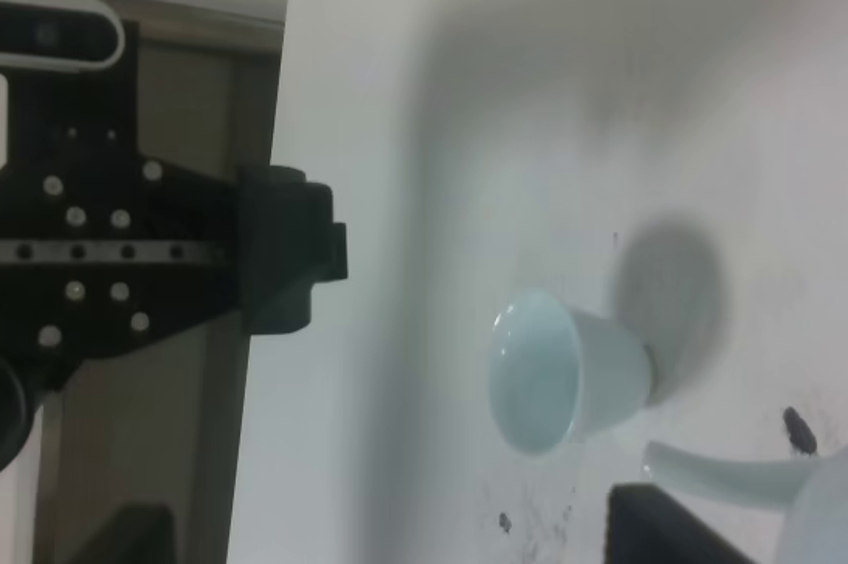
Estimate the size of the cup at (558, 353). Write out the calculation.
Real size ≈ 5.0 cm
Edges: (533, 290), (589, 432)
Size in pixels = √((589 − 533)² + (432 − 290)²) = 153 px
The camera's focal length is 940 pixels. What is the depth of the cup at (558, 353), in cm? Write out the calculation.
Depth = focal length × real size ÷ size in pixels = 940 × 5.0 ÷ 153 = 30.7 cm
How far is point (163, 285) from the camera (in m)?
0.27
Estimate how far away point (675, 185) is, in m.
0.32
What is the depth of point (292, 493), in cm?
65.4
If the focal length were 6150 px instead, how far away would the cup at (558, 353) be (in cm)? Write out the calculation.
Depth = focal length × real size ÷ size in pixels = 6150 × 5.0 ÷ 153 = 201.0 cm
